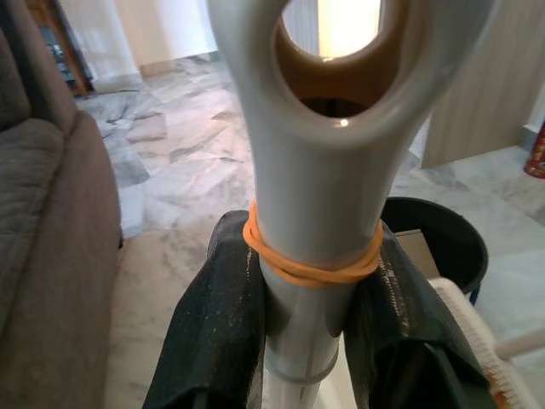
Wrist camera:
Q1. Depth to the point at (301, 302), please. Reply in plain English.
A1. Somewhere near 66 mm.

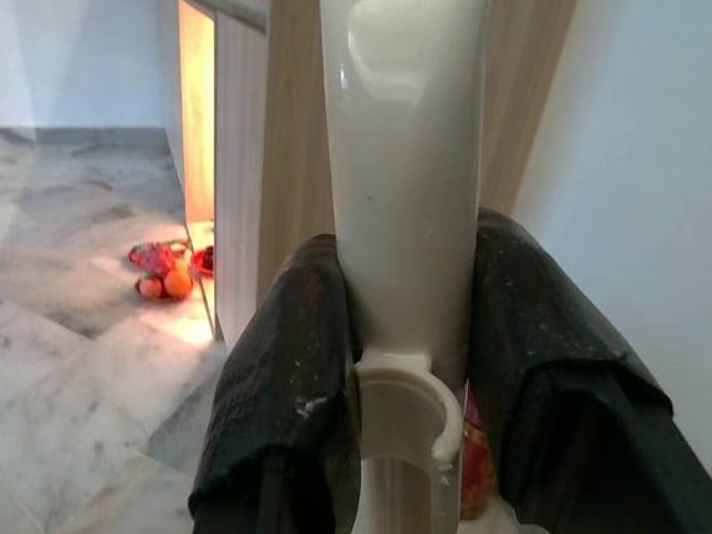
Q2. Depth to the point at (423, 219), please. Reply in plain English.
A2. Somewhere near 66 mm.

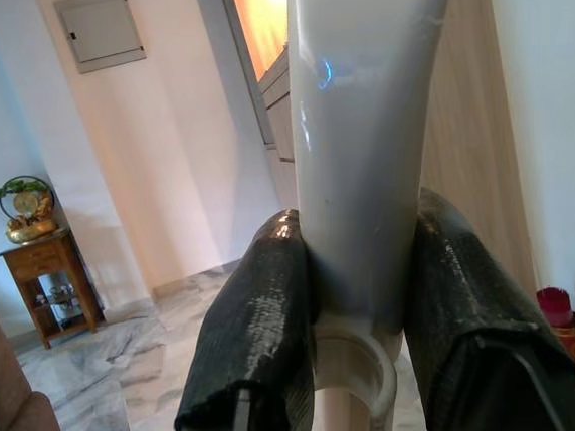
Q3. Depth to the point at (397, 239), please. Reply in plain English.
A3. Somewhere near 69 mm.

